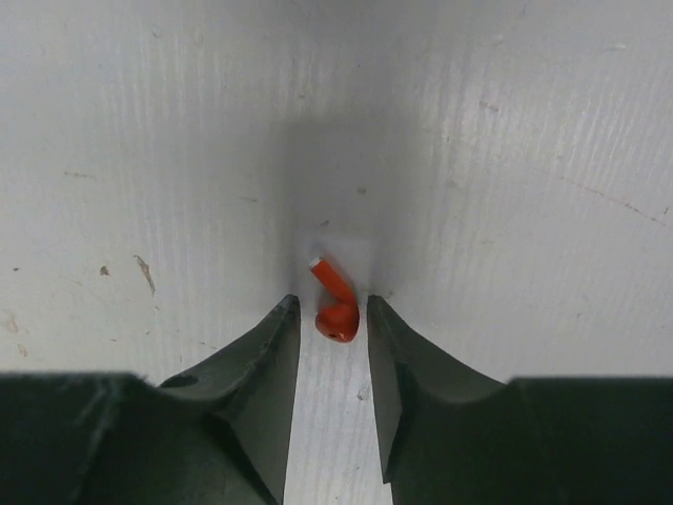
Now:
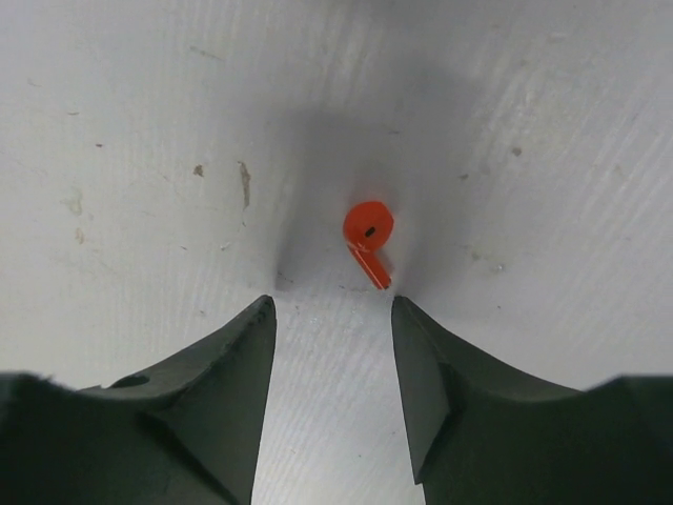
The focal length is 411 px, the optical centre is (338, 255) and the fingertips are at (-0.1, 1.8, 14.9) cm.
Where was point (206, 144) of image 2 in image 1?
[103, 248]
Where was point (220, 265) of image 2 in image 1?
[149, 348]
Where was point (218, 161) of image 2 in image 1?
[117, 259]
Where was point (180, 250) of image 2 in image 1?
[111, 343]
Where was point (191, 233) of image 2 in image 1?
[116, 325]
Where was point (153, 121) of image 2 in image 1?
[53, 239]
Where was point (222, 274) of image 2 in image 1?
[154, 355]
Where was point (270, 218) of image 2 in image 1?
[177, 297]
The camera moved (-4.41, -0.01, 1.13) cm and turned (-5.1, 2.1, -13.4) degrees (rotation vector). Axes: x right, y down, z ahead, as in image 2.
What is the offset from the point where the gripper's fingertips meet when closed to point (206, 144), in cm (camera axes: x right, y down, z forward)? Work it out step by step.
Match in image 1: (103, 248)
Lens distortion: small
Corrected for the turn = (103, 248) rotated by (5.1, -2.1, 13.4) degrees = (93, 153)
Disparity in x = 93 − 206 = -113 px
Pixels from centre = 93 − 338 = -245 px
Depth = (focal length × move right − pixels from centre × move ahead) / disparity = (411 × (-4.41) − (-245) × 1.13) / (-113) = (-1812.51 − (-276.85)) / (-113) = -1535.66 / (-113) = 13.6 cm
Right of the camera = (x − centre x) × depth / focal length = (206 − 338) × 13.6 / 411 = -4.4 cm
Down from the camera = (y − centre y) × depth / focal length = (144 − 255) × 13.6 / 411 = -3.7 cm
From the fingertips = (right, down, depth) − fingertips = (-4.4, -3.7, 13.6) − (-0.1, 1.8, 14.9) = (-4.3, -5.5, -1.3) cm
Between the fingers? no
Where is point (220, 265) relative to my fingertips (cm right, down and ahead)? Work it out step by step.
Match in image 1: (149, 348)
Lens distortion: small
Corrected for the turn = (149, 348) rotated by (5.1, -2.1, 13.4) degrees = (120, 264)
Disparity in x = 120 − 220 = -100 px
Pixels from centre = 120 − 338 = -218 px
Depth = (focal length × move right − pixels from centre × move ahead) / disparity = (411 × (-4.41) − (-218) × 1.13) / (-100) = (-1812.51 − (-246.34)) / (-100) = -1566.17 / (-100) = 15.7 cm
Right of the camera = (x − centre x) × depth / focal length = (220 − 338) × 15.7 / 411 = -4.5 cm
Down from the camera = (y − centre y) × depth / focal length = (265 − 255) × 15.7 / 411 = 0.4 cm
From the fingertips = (right, down, depth) − fingertips = (-4.5, 0.4, 15.7) − (-0.1, 1.8, 14.9) = (-4.4, -1.4, 0.8) cm
Between the fingers? maybe
